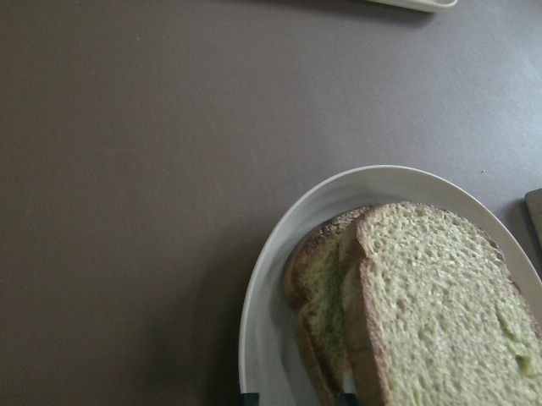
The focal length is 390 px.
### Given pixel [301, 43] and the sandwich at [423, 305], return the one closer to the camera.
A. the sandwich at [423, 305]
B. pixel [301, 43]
A.

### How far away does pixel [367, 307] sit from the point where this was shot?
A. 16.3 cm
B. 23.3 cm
A.

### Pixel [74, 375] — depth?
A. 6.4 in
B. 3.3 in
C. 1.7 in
A.

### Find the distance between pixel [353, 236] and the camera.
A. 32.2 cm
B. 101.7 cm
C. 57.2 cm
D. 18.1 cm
D.

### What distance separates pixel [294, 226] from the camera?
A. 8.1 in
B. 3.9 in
A.

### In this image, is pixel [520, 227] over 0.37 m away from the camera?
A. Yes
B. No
B.

